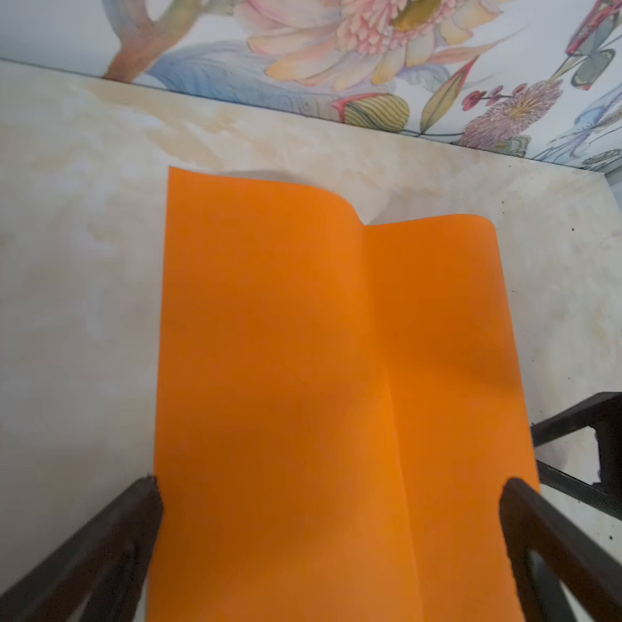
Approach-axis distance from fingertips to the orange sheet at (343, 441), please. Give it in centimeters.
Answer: 3.1 cm
